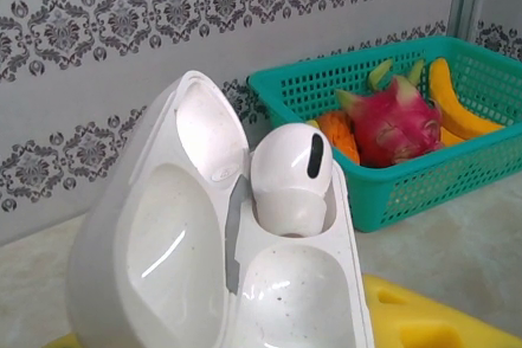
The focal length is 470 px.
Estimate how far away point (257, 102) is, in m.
0.62
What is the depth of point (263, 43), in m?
0.59
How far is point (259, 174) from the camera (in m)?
0.08
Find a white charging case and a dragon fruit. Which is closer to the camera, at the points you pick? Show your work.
White charging case: pixel (187, 294), depth ≈ 5.9 cm
Dragon fruit: pixel (397, 128), depth ≈ 52.1 cm
Depths: 5.9 < 52.1
Closer: white charging case
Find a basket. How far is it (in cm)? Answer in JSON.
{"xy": [504, 91], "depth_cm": 63.5}
